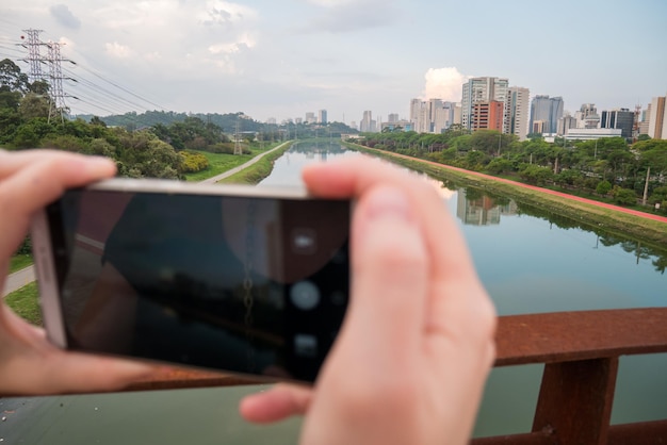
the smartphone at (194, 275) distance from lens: 0.253 m.
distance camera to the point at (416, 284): 0.236 m.
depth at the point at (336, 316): 0.249 m.
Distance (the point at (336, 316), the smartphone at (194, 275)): 0.061 m.
